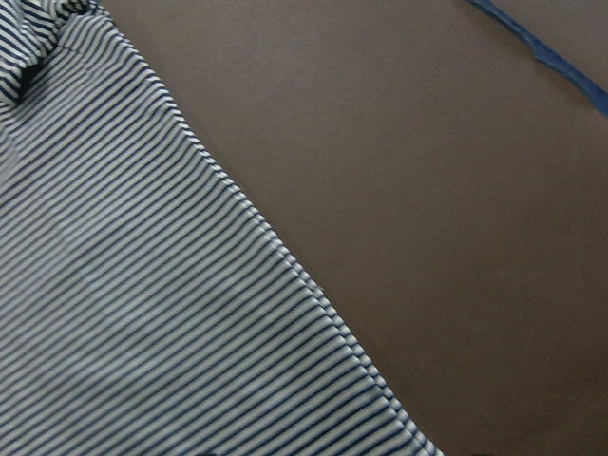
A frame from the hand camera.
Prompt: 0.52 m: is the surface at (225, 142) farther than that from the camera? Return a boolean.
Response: False

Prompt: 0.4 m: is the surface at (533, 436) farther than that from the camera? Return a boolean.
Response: False

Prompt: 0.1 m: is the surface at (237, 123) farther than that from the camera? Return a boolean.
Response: True

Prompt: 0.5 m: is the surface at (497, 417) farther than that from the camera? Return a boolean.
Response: False

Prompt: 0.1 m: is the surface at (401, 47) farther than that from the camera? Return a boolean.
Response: True

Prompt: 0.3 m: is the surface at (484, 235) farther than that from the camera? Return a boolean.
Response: False

